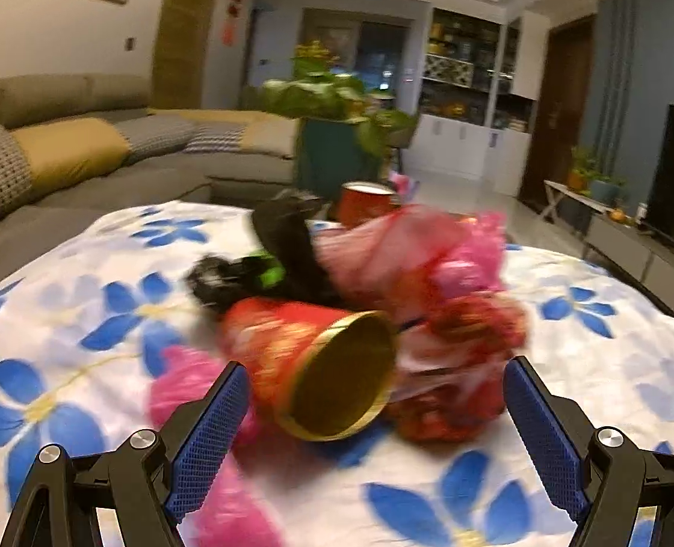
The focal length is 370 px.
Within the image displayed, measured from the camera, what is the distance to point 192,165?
5.499 feet

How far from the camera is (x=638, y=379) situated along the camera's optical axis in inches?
8.24

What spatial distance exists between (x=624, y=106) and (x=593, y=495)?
328.1 centimetres

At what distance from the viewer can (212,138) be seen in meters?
2.008

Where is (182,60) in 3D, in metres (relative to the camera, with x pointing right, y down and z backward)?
(-1.428, -1.867, -2.656)

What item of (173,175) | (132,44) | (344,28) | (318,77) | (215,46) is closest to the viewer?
(318,77)

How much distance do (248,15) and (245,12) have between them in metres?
0.102

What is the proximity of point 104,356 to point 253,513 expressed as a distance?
14.5 centimetres

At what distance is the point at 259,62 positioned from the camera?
4.497m

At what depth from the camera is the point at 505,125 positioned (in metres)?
4.186

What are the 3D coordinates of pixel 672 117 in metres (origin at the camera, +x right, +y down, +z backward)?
(1.991, -0.963, -1.354)

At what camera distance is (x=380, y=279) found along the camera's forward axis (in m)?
0.257

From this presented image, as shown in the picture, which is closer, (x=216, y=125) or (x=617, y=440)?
(x=617, y=440)

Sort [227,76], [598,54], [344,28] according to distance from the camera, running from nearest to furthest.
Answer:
[598,54]
[227,76]
[344,28]

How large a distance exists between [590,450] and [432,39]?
5.353 metres

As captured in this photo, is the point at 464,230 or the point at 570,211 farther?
the point at 570,211

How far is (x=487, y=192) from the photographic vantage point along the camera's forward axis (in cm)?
400.6

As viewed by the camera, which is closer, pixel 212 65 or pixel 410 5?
pixel 212 65

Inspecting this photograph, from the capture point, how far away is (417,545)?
0.437 feet

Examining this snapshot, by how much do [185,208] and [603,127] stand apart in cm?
331.5

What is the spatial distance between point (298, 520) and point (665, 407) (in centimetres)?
26.8

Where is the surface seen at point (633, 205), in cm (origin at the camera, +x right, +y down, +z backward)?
(213.5, -49.9, -199.2)

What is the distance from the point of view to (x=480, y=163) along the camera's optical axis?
461.9 cm
